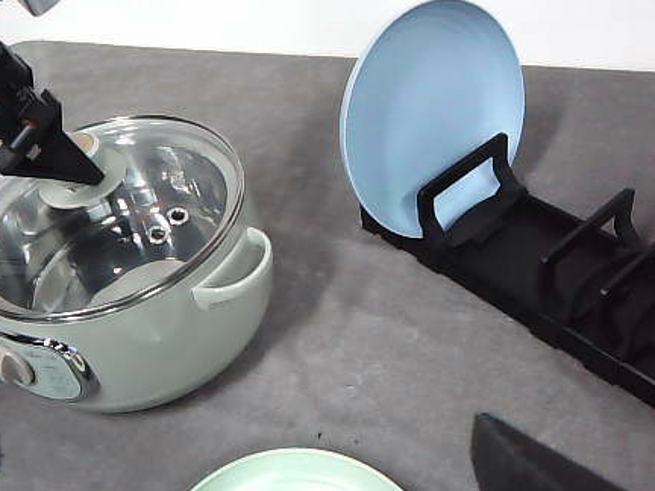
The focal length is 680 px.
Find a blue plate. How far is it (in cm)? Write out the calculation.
Location: (437, 85)
Edge pixels: (349, 175), (510, 43)
Apparent size = sqrt((510 - 349)**2 + (175 - 43)**2) = 208 px
Real size ~ 18.8 cm
Distance = focal length * real size / apparent size = 680 * 18.8 / 208 = 61.5 cm
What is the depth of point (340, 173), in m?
0.730
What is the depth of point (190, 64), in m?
0.966
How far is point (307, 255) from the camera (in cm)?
65.7
